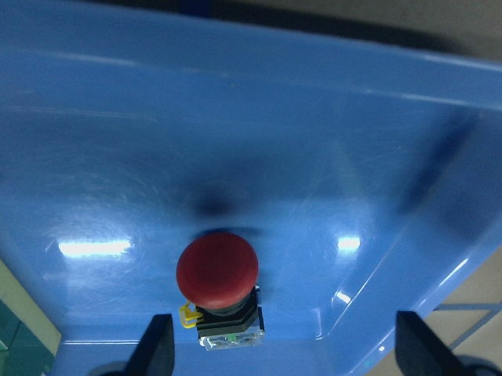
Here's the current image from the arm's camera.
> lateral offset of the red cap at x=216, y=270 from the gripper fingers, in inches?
Left: 1.1 in.
